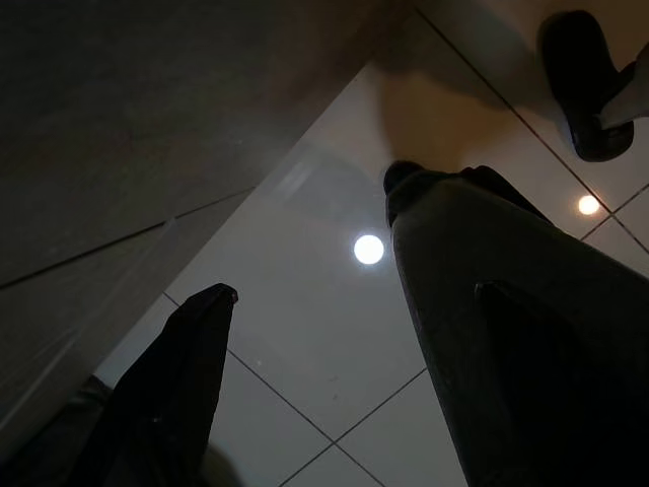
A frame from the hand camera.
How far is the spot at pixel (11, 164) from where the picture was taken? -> The camera is 10.1cm from the spot at pixel (11, 164).
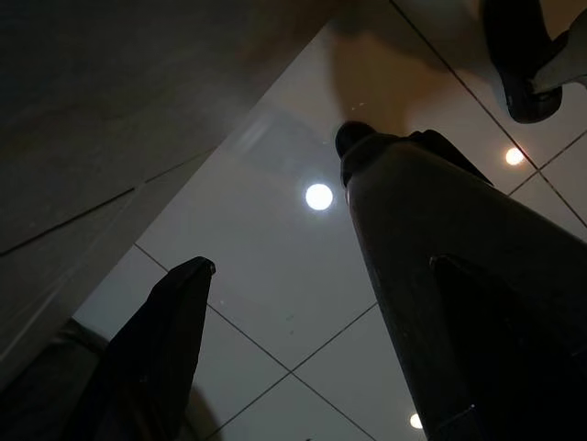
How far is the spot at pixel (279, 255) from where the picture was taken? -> The camera is 66.6cm from the spot at pixel (279, 255).
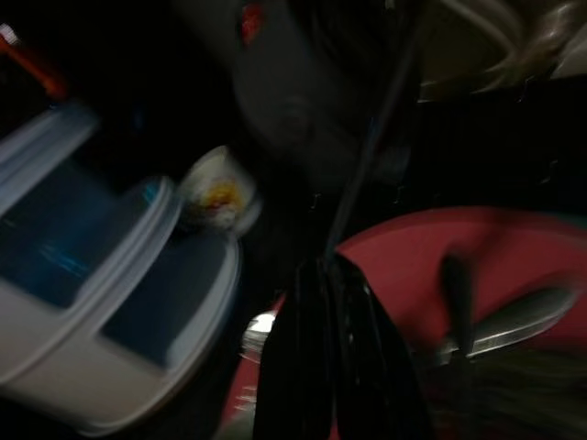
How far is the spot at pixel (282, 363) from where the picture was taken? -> The camera is 7.3cm from the spot at pixel (282, 363).
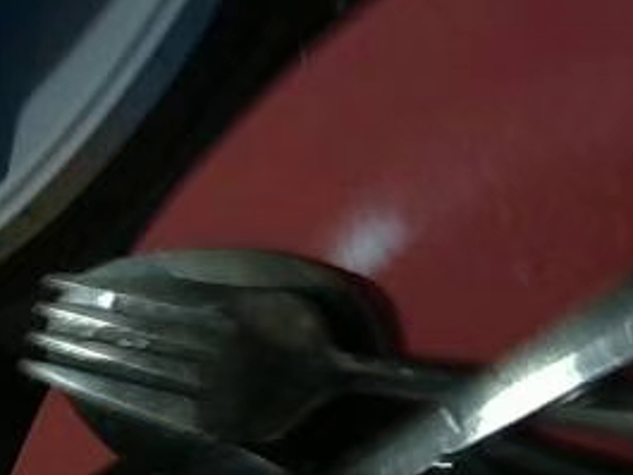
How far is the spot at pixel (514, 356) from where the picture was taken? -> The camera is 11.1cm from the spot at pixel (514, 356).
